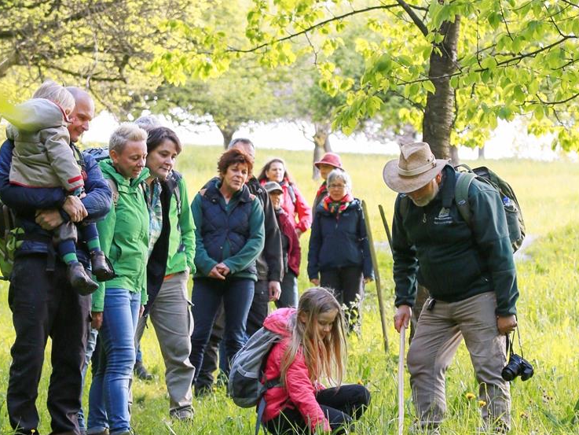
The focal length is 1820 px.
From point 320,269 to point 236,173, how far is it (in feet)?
14.3

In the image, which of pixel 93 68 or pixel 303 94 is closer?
pixel 93 68

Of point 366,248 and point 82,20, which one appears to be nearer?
point 366,248

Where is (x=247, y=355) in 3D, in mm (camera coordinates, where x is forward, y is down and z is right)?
(10736, 817, -251)

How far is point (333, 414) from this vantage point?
35.8 feet

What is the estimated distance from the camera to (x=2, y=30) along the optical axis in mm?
39735

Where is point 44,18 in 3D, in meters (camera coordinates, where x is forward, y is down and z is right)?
(38.95, -4.25, -5.24)

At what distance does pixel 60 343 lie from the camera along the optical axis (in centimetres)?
1088

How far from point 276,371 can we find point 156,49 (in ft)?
53.2

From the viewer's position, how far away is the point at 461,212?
10.9 m

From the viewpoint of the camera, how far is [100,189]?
10.6m

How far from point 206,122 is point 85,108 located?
64.0 meters

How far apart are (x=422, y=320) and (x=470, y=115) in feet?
7.42

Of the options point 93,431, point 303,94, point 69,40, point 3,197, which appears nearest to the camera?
point 3,197

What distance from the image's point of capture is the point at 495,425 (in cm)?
1078

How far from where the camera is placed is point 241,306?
1580cm

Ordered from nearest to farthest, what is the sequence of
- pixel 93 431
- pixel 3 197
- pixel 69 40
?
1. pixel 3 197
2. pixel 93 431
3. pixel 69 40

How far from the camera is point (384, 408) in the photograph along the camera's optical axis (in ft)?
40.2

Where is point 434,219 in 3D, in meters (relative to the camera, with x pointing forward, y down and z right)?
(11.05, 0.01, 0.88)

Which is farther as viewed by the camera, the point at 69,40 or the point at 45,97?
the point at 69,40

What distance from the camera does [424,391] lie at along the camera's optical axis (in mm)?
11711

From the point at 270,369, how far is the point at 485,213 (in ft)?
5.14

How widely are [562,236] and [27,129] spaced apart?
101ft
